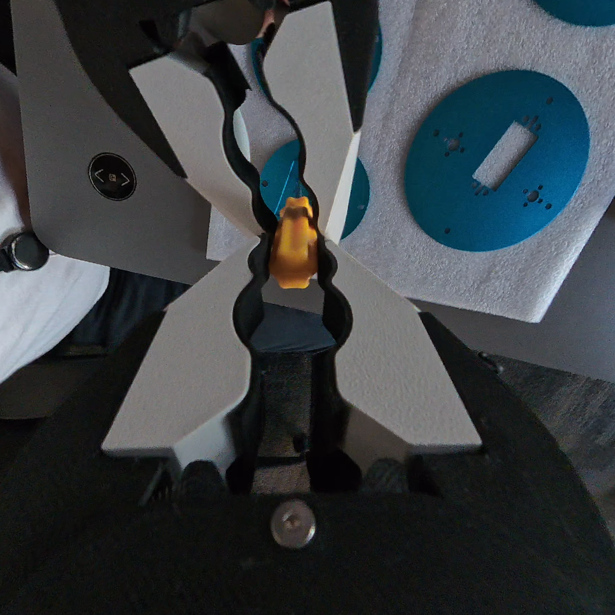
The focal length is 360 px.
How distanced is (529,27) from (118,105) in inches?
9.24

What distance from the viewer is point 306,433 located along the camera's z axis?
1435 millimetres

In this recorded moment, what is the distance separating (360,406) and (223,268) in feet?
0.201

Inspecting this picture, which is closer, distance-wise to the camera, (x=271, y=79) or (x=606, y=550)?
(x=606, y=550)

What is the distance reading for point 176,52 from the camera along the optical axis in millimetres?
110

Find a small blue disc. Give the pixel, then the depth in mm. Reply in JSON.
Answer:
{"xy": [278, 176], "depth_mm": 249}

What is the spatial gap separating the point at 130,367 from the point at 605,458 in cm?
185.2

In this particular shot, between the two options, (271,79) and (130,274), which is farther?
(130,274)

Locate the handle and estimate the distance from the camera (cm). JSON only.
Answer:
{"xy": [292, 250], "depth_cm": 12.5}

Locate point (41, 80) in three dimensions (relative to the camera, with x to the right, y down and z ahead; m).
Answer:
(-0.177, -0.152, 0.221)

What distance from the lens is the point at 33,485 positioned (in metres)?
0.061

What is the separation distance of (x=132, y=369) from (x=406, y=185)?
0.743ft

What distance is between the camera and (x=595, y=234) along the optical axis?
0.272m

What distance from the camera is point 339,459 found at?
0.641 metres

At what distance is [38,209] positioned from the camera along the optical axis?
268 millimetres

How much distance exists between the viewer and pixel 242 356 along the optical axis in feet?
0.271

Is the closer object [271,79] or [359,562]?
[359,562]

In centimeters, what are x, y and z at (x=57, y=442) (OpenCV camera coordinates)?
(-4.5, 2.3, 6.6)

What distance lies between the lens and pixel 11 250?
263 mm
